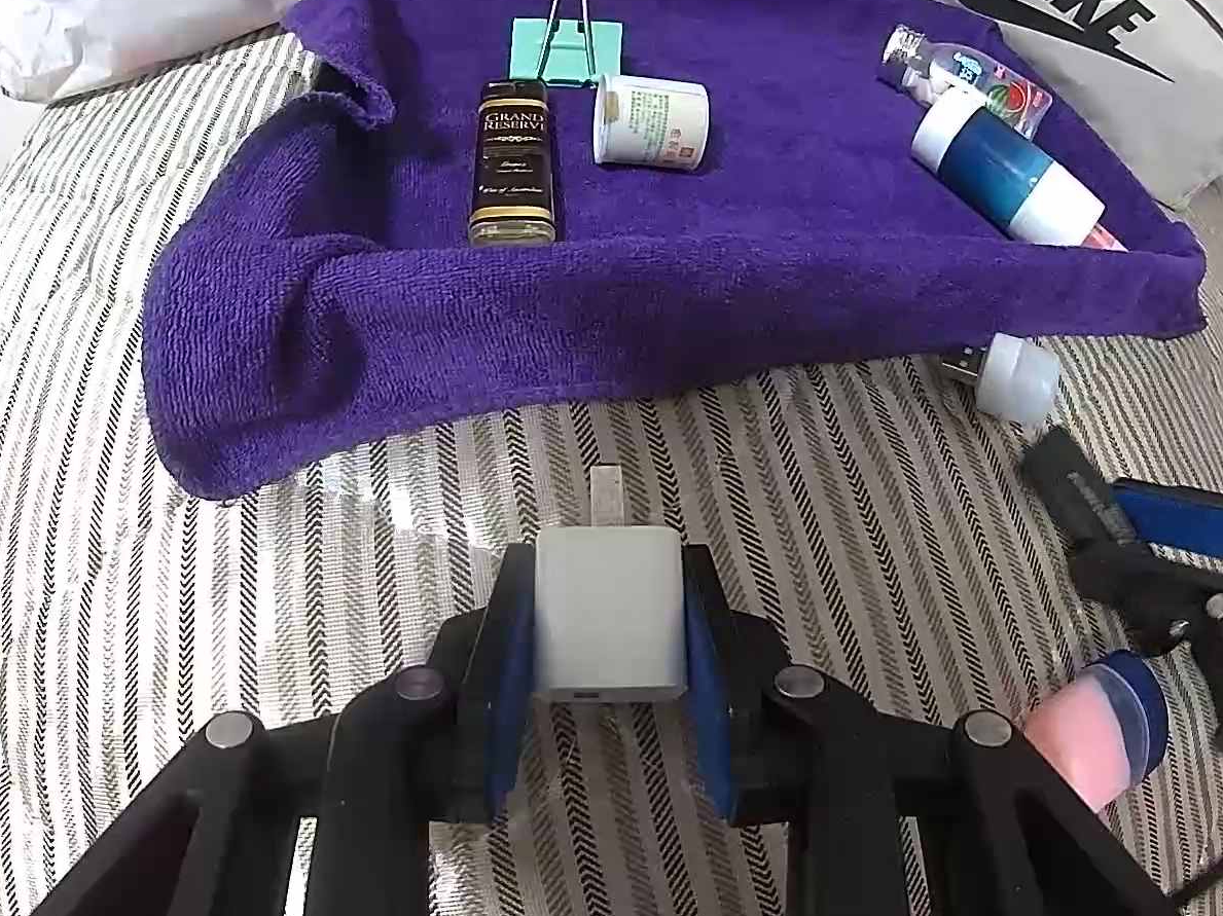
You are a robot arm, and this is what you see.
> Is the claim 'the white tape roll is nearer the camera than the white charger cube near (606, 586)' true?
No
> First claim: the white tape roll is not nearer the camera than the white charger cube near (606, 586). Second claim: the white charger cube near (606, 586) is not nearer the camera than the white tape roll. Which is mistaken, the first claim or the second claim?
The second claim
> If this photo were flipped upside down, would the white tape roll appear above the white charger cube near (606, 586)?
No
